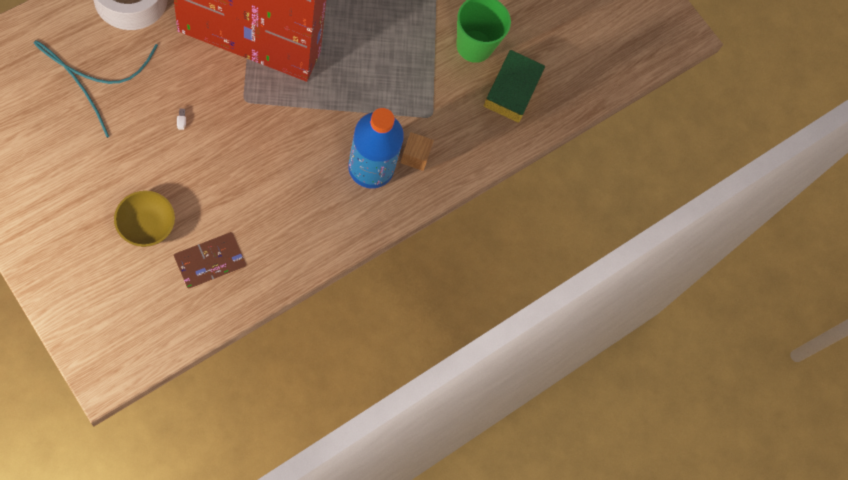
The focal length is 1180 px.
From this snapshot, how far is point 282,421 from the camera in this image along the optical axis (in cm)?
237.2

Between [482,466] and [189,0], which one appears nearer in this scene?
[189,0]

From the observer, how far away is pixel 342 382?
7.923ft

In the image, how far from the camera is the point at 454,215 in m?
2.57

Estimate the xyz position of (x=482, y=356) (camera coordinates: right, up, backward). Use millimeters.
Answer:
(57, -114, -1155)

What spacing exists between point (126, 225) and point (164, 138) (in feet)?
0.46

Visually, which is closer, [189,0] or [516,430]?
[189,0]

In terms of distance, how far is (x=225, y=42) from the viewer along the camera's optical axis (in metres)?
1.70

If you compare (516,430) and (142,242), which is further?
(516,430)

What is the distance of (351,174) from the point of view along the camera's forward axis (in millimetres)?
1676

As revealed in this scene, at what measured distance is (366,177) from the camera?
1647 millimetres

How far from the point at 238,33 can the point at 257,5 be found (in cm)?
10.0

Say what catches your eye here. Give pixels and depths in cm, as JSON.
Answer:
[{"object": "sponge", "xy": [514, 86], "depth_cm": 173.2}, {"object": "card", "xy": [209, 260], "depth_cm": 161.4}]

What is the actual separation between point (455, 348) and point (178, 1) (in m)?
1.08

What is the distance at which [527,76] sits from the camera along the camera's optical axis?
174.0 centimetres

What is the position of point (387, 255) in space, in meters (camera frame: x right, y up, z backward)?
(-0.078, -0.033, -2.519)

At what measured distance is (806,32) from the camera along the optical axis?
2.85 meters

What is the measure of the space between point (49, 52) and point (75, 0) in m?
0.09
